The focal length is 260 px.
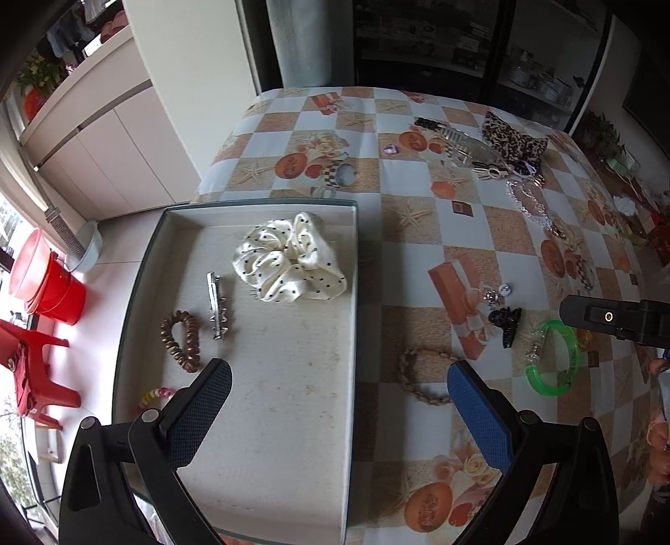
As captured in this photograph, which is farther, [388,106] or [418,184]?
[388,106]

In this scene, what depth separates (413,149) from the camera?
1.022ft

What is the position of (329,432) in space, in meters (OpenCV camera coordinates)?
(-0.007, 0.113, 0.179)

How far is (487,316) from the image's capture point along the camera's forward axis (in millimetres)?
213

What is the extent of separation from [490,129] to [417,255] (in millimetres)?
261

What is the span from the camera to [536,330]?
20.4cm

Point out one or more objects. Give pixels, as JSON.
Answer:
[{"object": "braided bracelet", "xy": [423, 377]}, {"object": "tray", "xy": [350, 294]}]

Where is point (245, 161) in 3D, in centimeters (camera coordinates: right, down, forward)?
(-12.7, -17.2, 30.8)

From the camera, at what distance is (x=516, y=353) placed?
197 mm

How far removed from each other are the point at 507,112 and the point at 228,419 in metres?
0.707

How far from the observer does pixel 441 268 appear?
236 millimetres

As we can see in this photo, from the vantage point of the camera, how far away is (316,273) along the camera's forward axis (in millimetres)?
194

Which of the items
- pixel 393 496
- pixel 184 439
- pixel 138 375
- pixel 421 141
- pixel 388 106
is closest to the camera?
pixel 184 439

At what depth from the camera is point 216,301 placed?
0.695 feet

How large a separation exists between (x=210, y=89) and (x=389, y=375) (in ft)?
2.140

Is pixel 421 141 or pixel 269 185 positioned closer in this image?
pixel 269 185

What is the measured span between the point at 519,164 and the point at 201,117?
0.684m

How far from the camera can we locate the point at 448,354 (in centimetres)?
20.2
